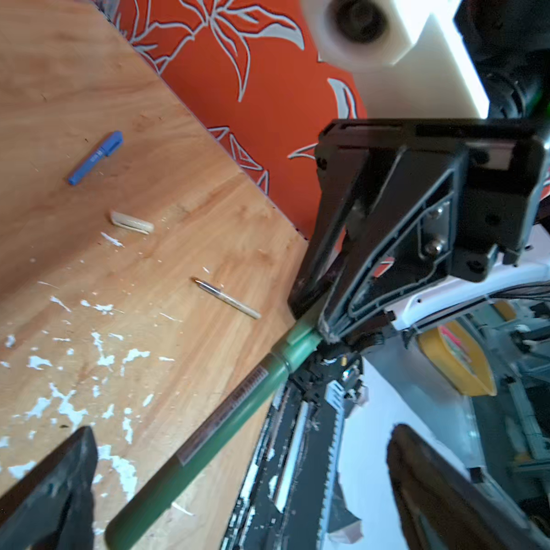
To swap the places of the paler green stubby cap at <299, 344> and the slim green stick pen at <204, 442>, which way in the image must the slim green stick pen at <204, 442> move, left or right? Right.
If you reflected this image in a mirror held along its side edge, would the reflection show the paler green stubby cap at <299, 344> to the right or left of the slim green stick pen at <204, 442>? Left.
